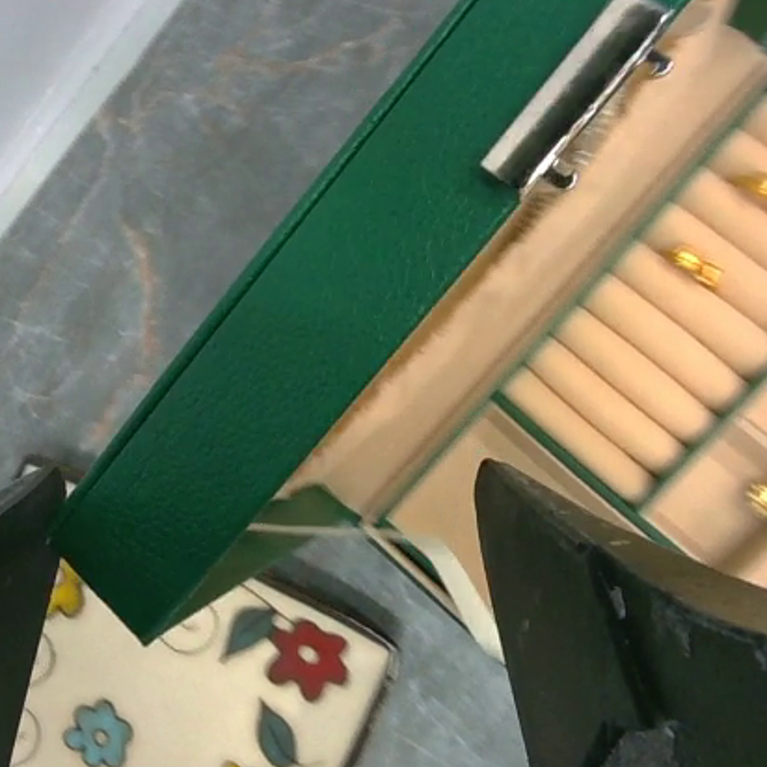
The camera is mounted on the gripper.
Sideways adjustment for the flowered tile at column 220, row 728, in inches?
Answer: left 1.0
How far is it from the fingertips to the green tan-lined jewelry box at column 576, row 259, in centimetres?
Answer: 17.5
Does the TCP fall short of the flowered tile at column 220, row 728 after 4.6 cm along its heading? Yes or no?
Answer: No.
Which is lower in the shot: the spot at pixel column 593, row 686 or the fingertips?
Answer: The spot at pixel column 593, row 686.
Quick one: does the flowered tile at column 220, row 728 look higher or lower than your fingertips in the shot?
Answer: Lower.
